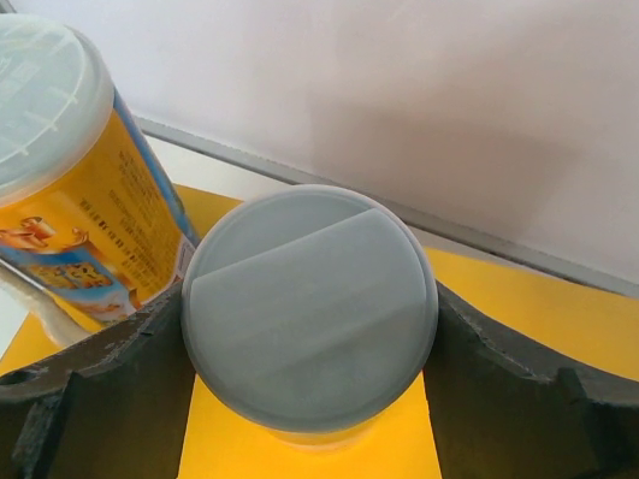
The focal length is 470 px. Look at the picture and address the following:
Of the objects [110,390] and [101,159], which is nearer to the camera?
[110,390]

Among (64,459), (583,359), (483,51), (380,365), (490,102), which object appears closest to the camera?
(64,459)

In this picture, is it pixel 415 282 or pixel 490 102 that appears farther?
pixel 490 102

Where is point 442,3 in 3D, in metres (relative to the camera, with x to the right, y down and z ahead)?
(0.106, -0.204, 0.400)

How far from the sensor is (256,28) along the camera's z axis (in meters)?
0.513

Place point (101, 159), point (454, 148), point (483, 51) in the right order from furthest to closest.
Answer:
point (454, 148) → point (483, 51) → point (101, 159)

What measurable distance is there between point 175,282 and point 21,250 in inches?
2.79

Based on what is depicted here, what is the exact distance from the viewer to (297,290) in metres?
0.120

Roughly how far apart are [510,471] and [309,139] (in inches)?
23.29

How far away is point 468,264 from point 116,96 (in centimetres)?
19.0

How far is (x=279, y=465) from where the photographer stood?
0.213 m

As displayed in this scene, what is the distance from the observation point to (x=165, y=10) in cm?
54.5

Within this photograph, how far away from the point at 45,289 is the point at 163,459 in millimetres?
104

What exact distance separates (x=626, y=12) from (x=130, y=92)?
0.656 m

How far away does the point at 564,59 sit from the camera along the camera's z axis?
0.398 metres

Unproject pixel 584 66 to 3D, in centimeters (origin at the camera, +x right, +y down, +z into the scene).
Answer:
(22.6, -14.8, 39.7)

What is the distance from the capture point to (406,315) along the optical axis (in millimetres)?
118

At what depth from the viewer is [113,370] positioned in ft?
0.259

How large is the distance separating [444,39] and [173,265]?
349 millimetres

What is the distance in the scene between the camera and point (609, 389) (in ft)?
0.222

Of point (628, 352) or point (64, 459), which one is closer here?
point (64, 459)

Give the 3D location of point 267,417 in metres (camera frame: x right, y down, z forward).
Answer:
(-0.012, 0.042, 0.112)

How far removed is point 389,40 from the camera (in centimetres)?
45.5
